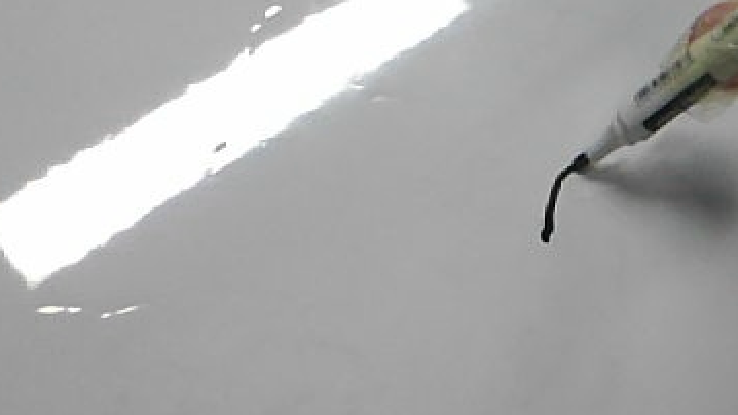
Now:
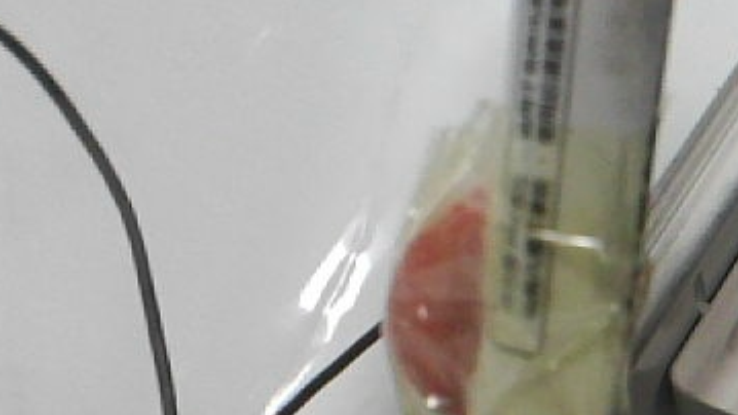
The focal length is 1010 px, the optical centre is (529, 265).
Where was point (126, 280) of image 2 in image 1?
[675, 327]
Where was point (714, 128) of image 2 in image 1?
out of view
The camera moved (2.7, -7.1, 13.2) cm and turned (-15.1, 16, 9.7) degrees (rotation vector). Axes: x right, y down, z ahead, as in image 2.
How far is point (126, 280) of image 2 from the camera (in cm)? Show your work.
In image 1: (675, 327)
Lens distortion: small
Corrected for the turn = (675, 327) rotated by (15.1, -16, -9.7) degrees = (376, 56)
Disparity in x = 376 - 126 = 250 px
Pixels from centre = 376 - 529 = -153 px
Depth = (focal length · move right - pixels from centre · move ahead) / disparity = (1010 · 2.7 - (-153) · 13.2) / 250 = (2727 - (-2019.6)) / 250 = 4746.6 / 250 = 19.0 cm
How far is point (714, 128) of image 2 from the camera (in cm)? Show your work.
In image 1: out of view, so can't triangulate
Depth ≈ 26.8 cm
